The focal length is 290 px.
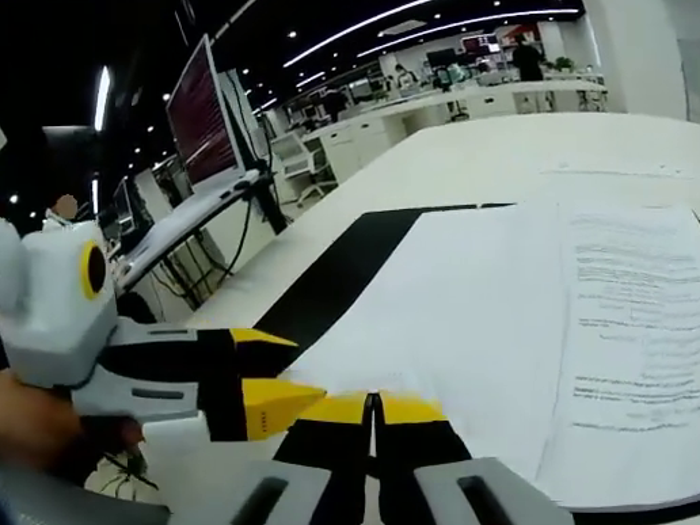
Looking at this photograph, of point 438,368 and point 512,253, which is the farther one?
point 512,253

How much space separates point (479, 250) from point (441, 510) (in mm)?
245

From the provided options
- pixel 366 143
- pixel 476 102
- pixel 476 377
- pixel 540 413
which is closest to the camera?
pixel 540 413

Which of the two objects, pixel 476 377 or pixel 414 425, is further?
pixel 476 377

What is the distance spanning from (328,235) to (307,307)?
0.537 feet

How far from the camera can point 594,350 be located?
0.118 metres

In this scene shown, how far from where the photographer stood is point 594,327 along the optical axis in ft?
0.423

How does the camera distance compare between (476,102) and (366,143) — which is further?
(366,143)

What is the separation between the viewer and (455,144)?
0.635m

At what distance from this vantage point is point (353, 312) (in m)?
0.255

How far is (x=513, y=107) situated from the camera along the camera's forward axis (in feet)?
5.438

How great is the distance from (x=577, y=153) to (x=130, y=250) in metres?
0.876

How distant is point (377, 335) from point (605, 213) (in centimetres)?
26.4

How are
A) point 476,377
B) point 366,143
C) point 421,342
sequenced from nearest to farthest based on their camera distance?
point 476,377, point 421,342, point 366,143

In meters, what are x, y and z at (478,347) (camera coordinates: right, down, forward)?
(0.083, 0.055, 0.166)

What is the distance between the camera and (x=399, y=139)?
255.1 cm

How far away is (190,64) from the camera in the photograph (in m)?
0.342

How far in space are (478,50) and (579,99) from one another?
1.833m

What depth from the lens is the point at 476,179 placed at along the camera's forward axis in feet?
1.326

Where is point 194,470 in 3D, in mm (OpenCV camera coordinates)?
(-130, 166, 161)

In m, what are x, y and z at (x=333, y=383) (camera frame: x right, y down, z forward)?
(-0.013, 0.087, 0.194)

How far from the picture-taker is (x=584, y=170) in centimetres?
30.7

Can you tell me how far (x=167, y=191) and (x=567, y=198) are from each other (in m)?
6.096
